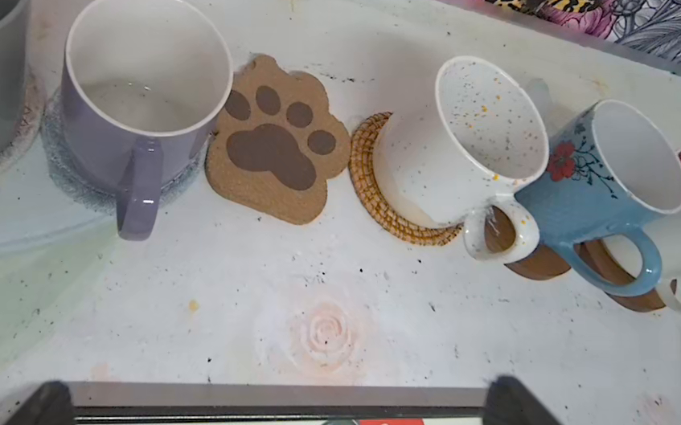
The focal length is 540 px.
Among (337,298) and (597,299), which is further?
(597,299)

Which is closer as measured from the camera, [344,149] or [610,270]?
[344,149]

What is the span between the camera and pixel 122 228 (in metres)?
0.26

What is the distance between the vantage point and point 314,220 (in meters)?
0.39

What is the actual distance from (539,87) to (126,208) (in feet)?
1.51

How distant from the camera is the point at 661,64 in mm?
762

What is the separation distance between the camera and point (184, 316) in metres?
0.32

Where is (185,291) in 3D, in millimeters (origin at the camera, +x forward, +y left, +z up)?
(329, 95, -42)

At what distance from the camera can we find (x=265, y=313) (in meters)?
0.35

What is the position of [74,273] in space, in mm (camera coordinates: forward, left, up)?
(302, 151, -31)

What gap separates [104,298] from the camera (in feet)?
1.00

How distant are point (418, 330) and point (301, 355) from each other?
91 mm

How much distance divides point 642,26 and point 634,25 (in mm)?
11

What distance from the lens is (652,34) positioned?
0.73m

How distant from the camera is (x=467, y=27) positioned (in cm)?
56.5

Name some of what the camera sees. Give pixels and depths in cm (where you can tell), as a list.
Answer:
- rattan round [369,185]: 42.0 cm
- lavender mug [140,108]
- white speckled mug [482,141]
- grey mat [65,174]: 31.1 cm

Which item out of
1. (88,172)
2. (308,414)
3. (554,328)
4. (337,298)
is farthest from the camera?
(554,328)

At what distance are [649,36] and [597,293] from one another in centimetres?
40.5
